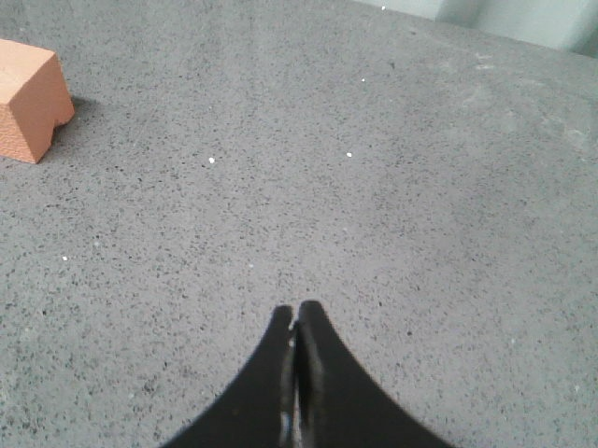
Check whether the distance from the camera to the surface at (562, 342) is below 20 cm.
no
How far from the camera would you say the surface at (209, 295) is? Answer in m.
I'd estimate 0.313 m.
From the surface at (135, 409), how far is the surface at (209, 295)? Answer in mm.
roughly 81 mm
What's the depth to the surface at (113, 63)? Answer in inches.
Estimated at 17.4 in.
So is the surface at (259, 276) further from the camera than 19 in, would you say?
no
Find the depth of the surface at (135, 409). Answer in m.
It's 0.265 m away.
